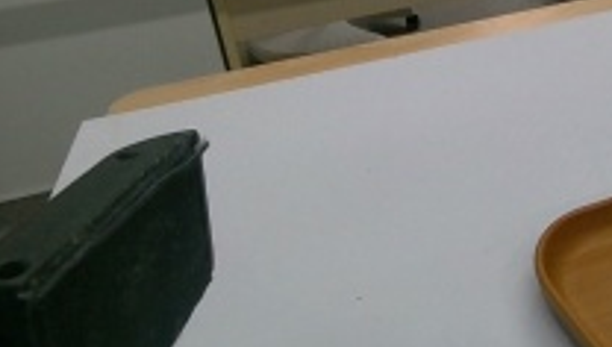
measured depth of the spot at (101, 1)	133.1 cm
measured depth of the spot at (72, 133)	145.0 cm
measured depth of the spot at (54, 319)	6.7 cm
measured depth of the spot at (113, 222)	7.7 cm
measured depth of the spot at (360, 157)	32.6 cm
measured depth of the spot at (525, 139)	30.7 cm
